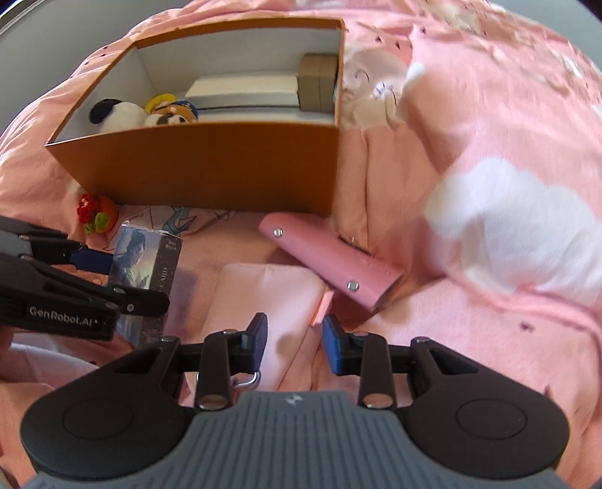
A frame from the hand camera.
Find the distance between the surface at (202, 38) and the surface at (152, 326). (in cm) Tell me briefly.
Just about 34.0 cm.
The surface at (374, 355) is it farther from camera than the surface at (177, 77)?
No
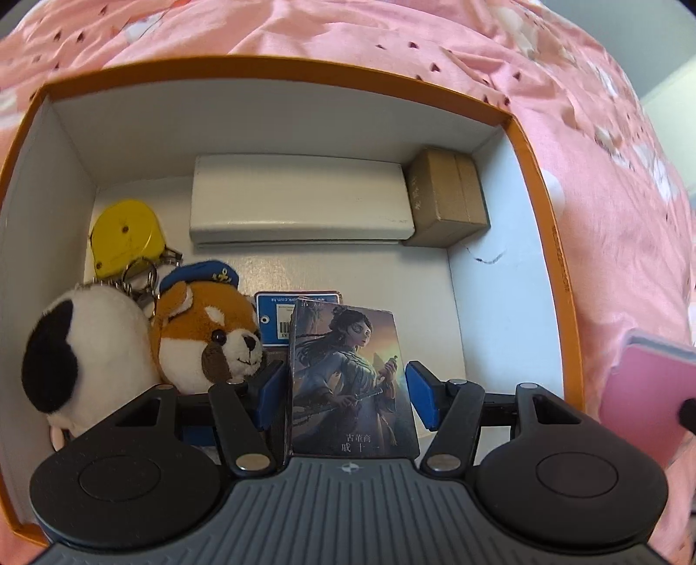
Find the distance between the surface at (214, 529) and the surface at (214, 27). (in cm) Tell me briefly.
Just about 33.0 cm.
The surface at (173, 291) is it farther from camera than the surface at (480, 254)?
No
